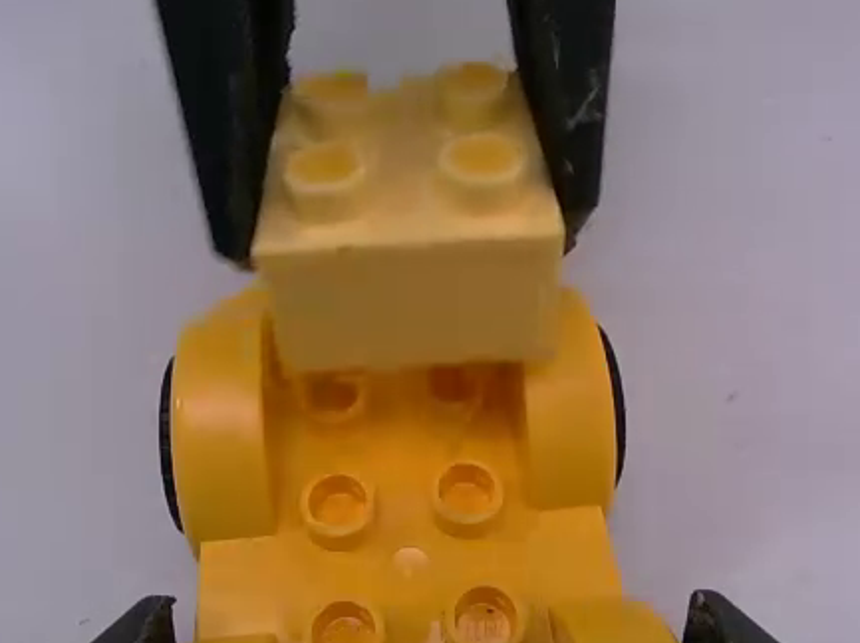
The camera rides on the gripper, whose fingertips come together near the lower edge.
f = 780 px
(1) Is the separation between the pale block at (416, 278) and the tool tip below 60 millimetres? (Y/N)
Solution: Y.
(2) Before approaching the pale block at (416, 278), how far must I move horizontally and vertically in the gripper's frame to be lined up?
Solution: Left: 3 millimetres, up: 43 millimetres.
